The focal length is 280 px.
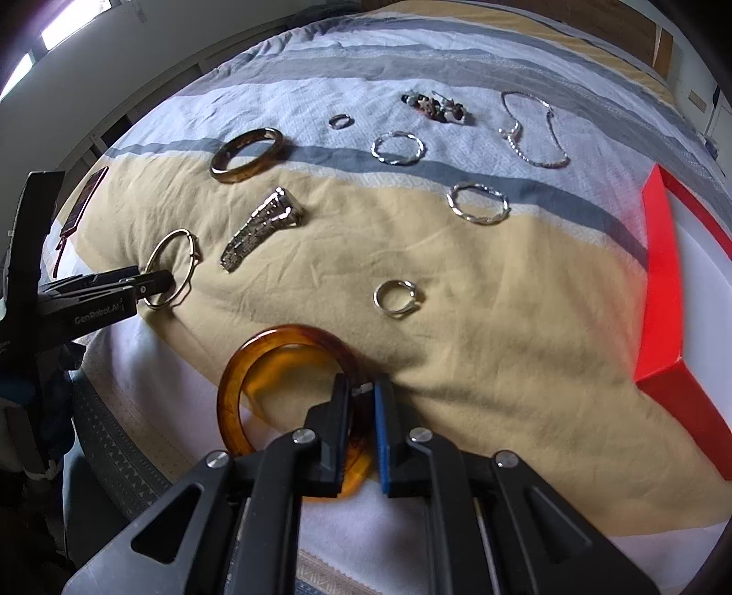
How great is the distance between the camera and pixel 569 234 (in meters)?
0.13

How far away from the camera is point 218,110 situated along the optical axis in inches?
11.44

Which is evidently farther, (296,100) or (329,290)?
(296,100)

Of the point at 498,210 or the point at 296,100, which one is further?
the point at 296,100

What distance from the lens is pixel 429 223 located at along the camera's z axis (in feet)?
0.49

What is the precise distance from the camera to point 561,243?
0.13 m

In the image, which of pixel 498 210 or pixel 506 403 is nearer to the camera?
pixel 506 403

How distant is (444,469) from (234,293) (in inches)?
5.37

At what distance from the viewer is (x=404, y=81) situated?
0.829ft

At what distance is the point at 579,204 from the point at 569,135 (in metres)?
0.12

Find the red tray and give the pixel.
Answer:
[661, 275]

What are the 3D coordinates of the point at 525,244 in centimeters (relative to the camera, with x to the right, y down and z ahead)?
(8.7, -3.4, 12.9)

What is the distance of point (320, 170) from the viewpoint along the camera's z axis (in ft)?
0.62

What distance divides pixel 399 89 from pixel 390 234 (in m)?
0.22

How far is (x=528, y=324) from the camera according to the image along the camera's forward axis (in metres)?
0.11

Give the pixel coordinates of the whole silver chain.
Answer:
[532, 131]

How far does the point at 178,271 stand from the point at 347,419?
164 millimetres

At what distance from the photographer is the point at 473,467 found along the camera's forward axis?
6.5 centimetres

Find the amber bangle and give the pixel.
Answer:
(238, 370)

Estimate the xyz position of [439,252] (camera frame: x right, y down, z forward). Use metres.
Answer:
(0.040, -0.028, 0.139)
